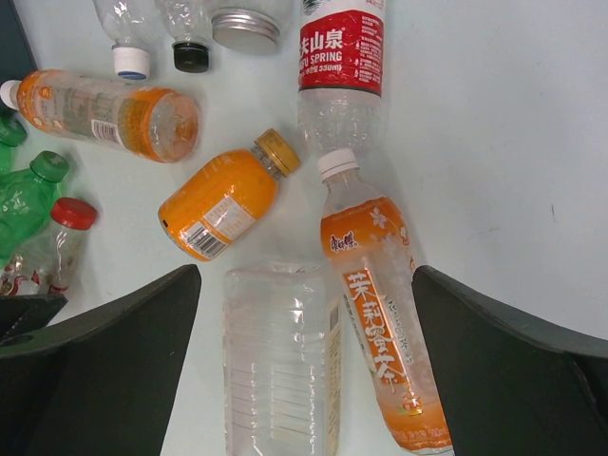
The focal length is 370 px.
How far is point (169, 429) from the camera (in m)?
0.40
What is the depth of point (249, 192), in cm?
28.7
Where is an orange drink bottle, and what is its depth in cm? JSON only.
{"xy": [148, 121], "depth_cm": 30.1}
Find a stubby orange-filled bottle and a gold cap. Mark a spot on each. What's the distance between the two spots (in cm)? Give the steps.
Stubby orange-filled bottle: pixel (231, 194), depth ≈ 28.3 cm
Gold cap: pixel (271, 142), depth ≈ 29.4 cm
Offset in the image plane ≈ 5.1 cm
Depth offset = 29.4 − 28.3 = 1.1 cm
Total distance = √(offset in the image plane² + depth offset²) = √(5.1² + 1.1²) = 5.2 cm
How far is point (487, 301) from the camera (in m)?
0.10
